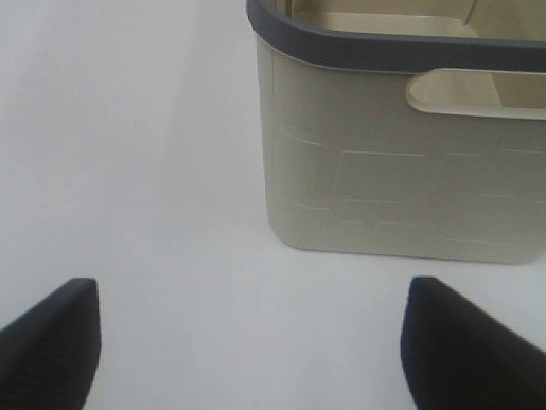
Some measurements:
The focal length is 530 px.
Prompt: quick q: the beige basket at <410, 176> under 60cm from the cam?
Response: yes

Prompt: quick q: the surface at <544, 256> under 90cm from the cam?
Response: yes

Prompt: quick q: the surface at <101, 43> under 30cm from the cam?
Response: no

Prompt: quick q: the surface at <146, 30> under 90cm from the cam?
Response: yes

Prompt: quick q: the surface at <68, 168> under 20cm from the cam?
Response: no

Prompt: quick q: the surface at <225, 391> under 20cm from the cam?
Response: no

